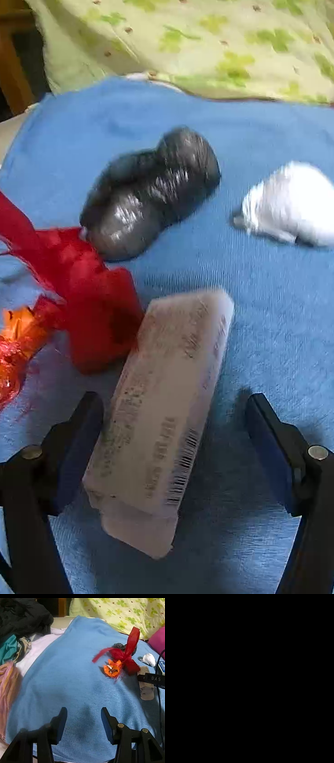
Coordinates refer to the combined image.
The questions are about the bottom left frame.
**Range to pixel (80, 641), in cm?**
31.9 cm

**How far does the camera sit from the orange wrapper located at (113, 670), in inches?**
8.5 in

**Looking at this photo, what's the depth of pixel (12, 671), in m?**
0.172 m

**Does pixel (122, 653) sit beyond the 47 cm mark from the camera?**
no

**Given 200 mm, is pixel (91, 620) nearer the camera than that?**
no

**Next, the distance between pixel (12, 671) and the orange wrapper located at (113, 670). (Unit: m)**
0.270 m

